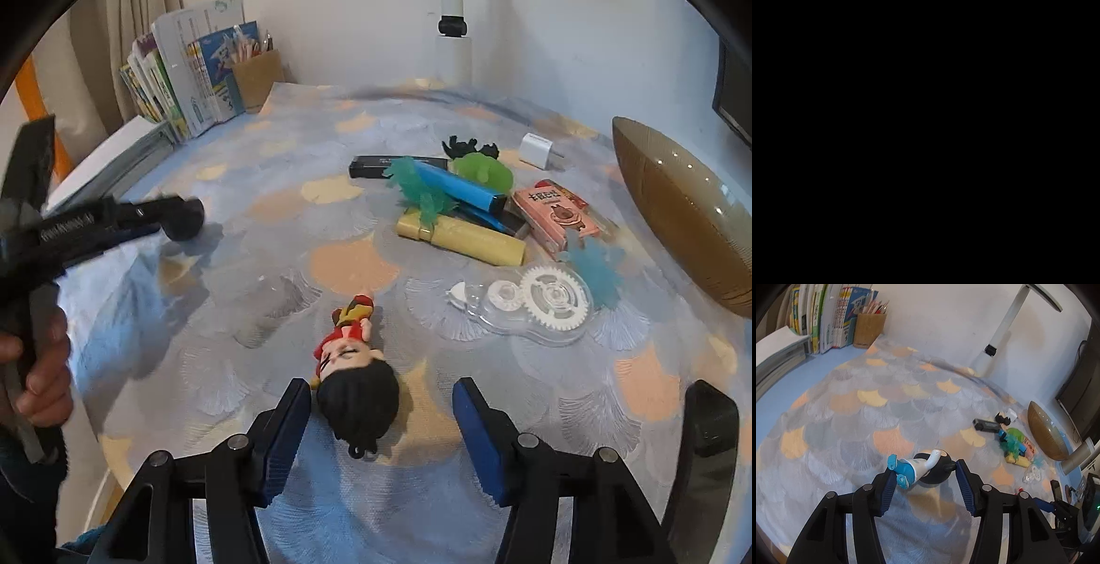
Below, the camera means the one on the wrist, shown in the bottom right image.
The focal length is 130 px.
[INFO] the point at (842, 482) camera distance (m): 0.11
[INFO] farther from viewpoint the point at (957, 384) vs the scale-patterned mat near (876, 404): point at (957, 384)
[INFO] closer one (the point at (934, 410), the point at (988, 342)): point at (934, 410)
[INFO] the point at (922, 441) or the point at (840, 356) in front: point at (922, 441)
